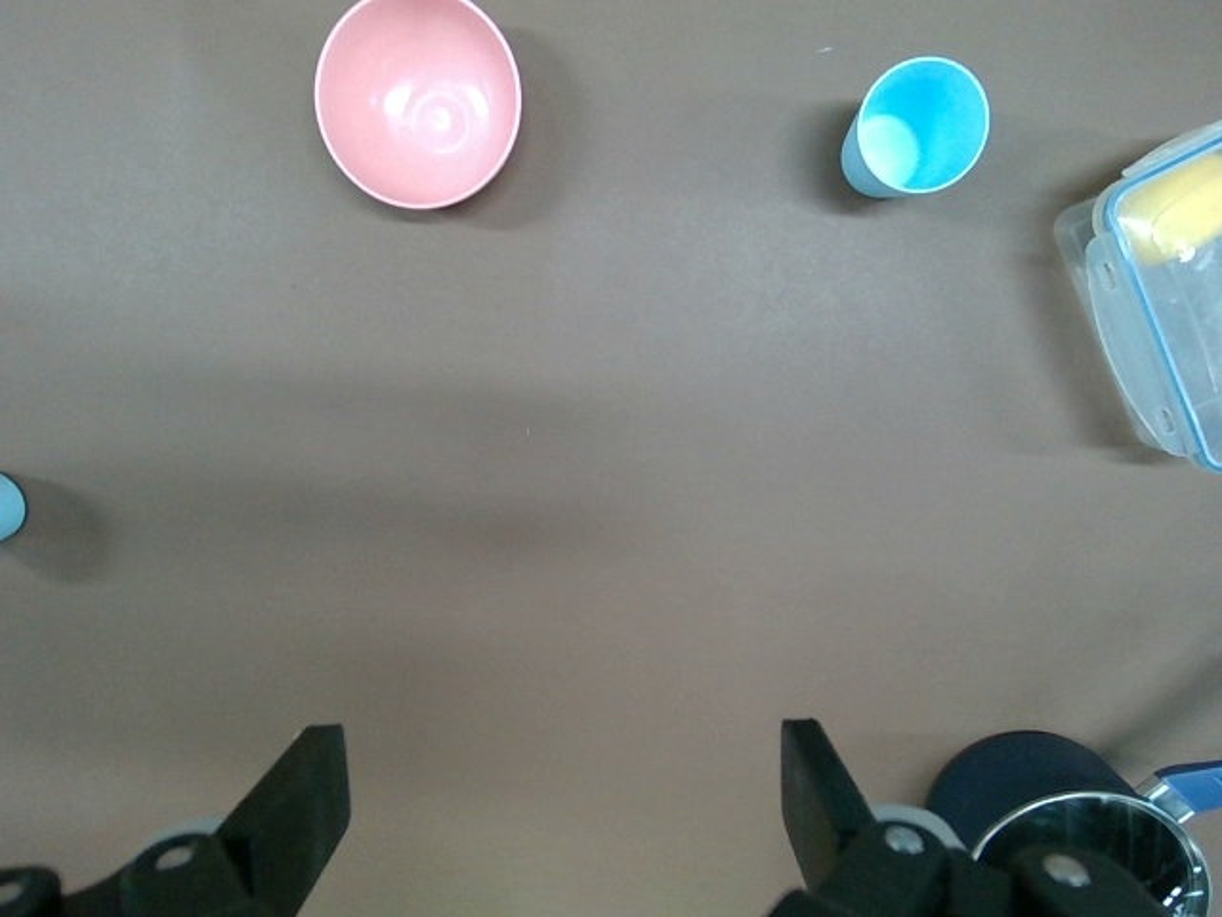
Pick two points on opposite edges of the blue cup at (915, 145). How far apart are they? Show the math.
Real size ≈ 8.7 cm
Opposite edges: (915, 58), (915, 193)
Apparent size = 193 - 58 = 135 px
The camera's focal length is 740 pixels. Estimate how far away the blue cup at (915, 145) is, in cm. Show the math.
Depth = focal length · real size / apparent size = 740 · 8.7 / 135 = 47.7 cm
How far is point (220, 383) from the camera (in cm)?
56.3
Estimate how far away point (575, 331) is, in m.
0.541
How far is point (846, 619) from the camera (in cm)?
57.3
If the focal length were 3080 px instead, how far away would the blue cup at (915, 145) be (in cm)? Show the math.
Depth = focal length · real size / apparent size = 3080 · 8.7 / 135 = 198.5 cm
